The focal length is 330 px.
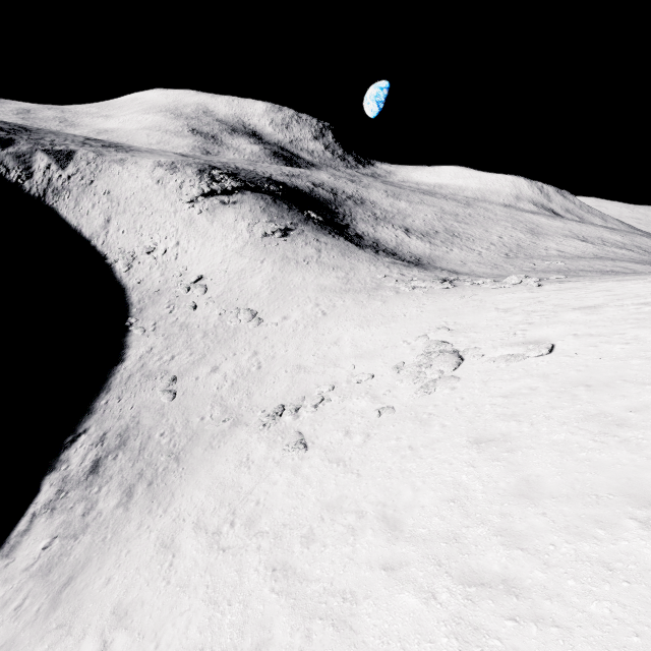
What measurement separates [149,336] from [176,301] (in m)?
6.15

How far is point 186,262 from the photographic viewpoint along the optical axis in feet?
135

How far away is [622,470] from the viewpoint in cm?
672

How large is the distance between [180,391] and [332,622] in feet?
64.0

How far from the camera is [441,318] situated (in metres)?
21.0

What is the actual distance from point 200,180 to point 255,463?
162ft

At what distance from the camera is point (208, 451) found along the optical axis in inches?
644

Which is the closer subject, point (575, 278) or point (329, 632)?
point (329, 632)

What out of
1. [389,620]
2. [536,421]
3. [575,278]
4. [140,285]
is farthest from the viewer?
[140,285]

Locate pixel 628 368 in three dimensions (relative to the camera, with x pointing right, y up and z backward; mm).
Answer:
(8781, -1254, -9445)

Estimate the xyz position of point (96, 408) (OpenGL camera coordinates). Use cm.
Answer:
(-1540, -557, -2186)

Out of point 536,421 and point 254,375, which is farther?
point 254,375

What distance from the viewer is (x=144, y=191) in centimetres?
4703

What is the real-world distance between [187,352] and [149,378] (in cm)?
398

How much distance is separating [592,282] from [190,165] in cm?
5721

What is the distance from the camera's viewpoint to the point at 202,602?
8.64 metres

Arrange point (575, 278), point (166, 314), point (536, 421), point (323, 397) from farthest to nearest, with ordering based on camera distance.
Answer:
point (166, 314)
point (575, 278)
point (323, 397)
point (536, 421)

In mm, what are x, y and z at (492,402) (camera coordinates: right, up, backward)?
(5619, -2579, -10930)

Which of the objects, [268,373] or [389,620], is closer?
[389,620]

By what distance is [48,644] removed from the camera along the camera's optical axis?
8.77 meters

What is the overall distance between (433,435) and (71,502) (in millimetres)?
16187

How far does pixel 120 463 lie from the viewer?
1697cm

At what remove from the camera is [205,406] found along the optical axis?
20.9m
